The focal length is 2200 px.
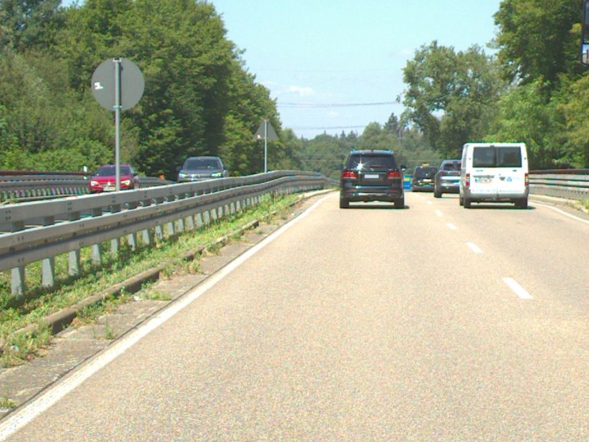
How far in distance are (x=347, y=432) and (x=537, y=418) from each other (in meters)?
1.32

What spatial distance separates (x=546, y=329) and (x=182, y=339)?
343 centimetres

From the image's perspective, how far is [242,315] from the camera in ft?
69.4

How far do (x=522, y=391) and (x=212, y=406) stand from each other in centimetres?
217

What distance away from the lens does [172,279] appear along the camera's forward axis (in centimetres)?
2604

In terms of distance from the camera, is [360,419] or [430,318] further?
[430,318]

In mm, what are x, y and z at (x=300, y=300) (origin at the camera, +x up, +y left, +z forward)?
(-843, -64, 23564)

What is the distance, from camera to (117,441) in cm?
1181

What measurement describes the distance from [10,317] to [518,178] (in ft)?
153

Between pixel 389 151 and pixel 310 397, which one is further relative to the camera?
pixel 389 151

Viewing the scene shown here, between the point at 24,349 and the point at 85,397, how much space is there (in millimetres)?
2253

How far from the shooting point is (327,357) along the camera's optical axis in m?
16.8

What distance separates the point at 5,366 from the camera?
15.3 metres

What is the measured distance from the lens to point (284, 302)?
75.9 ft

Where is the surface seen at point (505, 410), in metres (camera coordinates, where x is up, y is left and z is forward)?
(-1.14, -1.27, 13.29)

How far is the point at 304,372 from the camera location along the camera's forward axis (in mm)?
15578

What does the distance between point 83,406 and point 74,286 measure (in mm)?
9582

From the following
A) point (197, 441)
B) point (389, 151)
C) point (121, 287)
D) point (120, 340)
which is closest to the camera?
point (197, 441)

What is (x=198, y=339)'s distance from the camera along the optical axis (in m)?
18.4

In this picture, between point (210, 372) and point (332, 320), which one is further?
point (332, 320)

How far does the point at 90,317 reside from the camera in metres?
19.5

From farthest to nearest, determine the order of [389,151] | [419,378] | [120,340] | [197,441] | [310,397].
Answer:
1. [389,151]
2. [120,340]
3. [419,378]
4. [310,397]
5. [197,441]

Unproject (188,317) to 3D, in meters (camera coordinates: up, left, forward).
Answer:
(-0.91, 1.00, 20.92)
